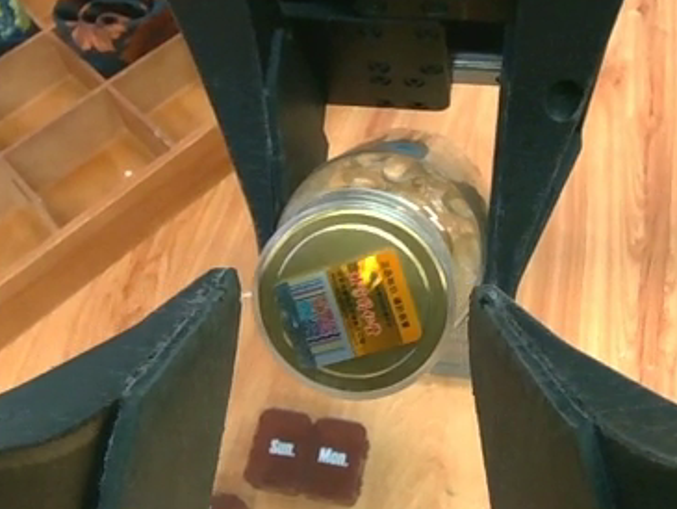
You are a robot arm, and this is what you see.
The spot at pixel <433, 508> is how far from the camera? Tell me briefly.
The spot at pixel <433, 508> sits about 37.1cm away.
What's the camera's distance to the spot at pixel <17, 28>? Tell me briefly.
The camera is 51.9cm from the spot at pixel <17, 28>.
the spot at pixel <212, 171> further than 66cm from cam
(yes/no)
No.
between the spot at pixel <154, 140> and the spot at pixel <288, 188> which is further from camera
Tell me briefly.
The spot at pixel <154, 140> is further away.
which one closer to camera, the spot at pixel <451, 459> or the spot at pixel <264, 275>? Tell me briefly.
It's the spot at pixel <264, 275>.
